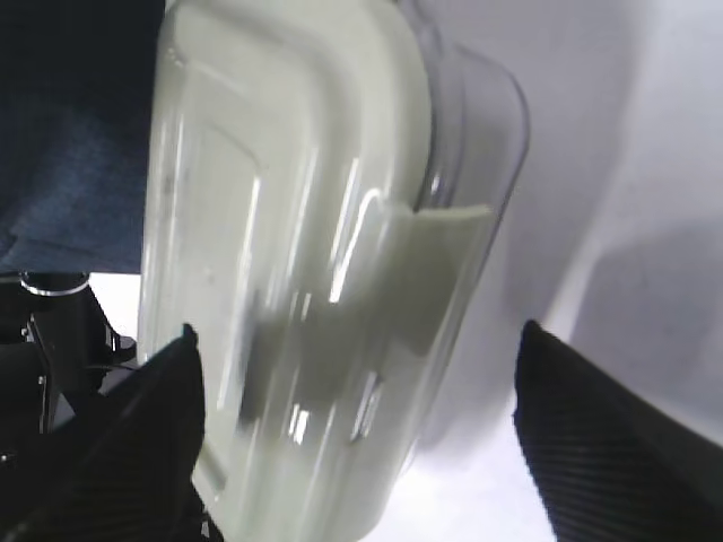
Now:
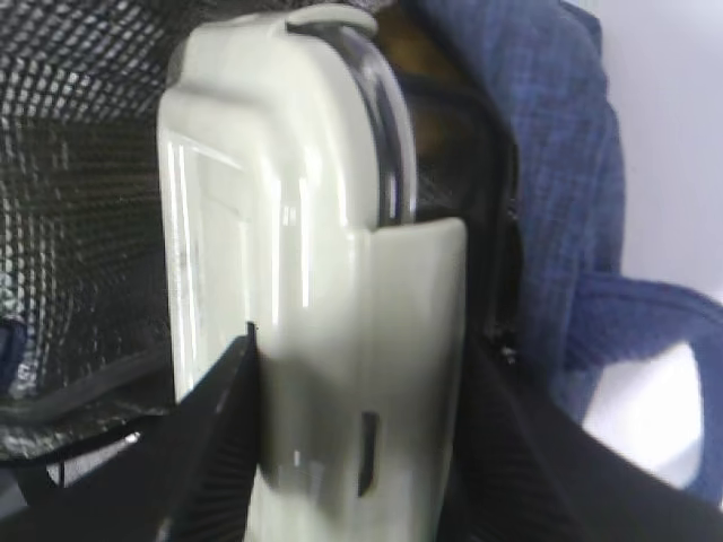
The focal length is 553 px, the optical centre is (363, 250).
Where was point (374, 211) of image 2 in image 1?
moved
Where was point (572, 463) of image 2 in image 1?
on the gripper
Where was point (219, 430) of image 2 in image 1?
on the gripper
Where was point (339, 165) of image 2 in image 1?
moved
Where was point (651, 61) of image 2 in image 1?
out of view
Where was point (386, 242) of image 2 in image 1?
moved
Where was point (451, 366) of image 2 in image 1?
on the gripper
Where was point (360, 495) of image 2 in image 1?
moved
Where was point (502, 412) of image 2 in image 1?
on the gripper
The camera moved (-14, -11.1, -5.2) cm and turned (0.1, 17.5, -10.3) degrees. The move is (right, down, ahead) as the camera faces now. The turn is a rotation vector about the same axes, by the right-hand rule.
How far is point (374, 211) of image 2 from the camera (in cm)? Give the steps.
Match in image 1: it moved, so can't triangulate
Depth ≈ 8.5 cm
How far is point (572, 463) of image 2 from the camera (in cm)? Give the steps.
Match in image 1: it moves with the camera, so can't triangulate
Depth ≈ 7.2 cm
